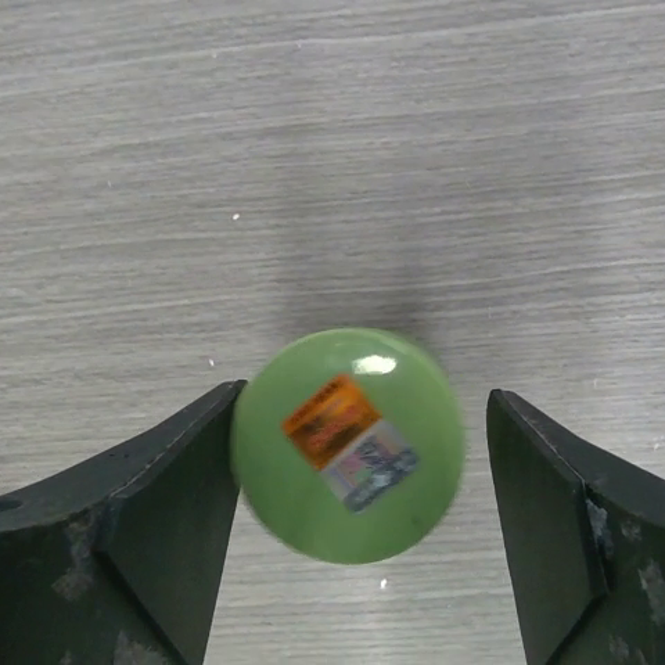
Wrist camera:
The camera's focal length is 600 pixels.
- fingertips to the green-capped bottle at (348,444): 24mm.
